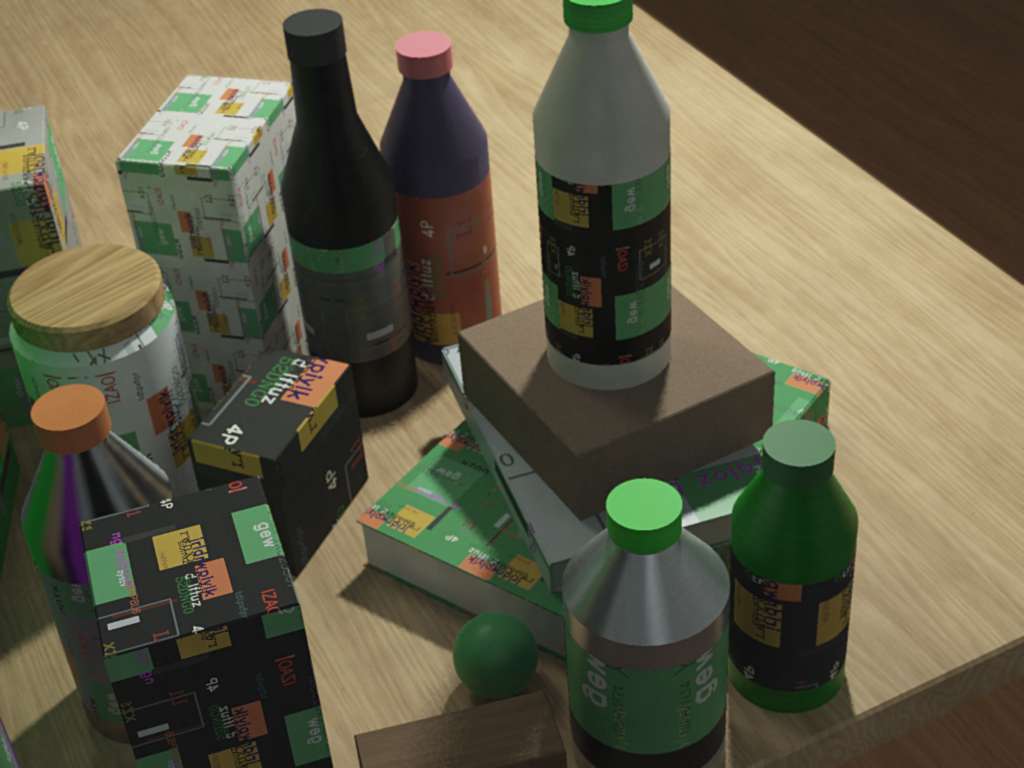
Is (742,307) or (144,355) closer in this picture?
(144,355)

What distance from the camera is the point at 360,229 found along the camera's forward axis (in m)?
0.859

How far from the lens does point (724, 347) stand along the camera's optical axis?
0.812m

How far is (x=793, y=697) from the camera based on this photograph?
2.433 feet

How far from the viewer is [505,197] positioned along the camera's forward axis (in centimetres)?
111.0

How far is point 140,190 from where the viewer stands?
860 millimetres

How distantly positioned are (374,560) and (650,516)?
23.2 cm

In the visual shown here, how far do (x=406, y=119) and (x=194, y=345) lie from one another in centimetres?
17.5

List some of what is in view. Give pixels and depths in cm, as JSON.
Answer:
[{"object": "box", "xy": [288, 445], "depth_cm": 79.8}]

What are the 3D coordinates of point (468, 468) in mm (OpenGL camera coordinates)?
(-22, -44, -847)

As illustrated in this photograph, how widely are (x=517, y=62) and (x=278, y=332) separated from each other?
0.422 metres

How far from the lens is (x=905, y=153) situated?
273.4 centimetres

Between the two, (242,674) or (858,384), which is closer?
(242,674)

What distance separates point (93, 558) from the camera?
0.572 m

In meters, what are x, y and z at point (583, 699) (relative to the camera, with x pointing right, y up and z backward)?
(0.030, -0.133, -0.692)

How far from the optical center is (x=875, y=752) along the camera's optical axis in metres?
1.775

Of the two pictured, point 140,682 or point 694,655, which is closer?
point 140,682

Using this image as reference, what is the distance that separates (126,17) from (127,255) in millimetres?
611
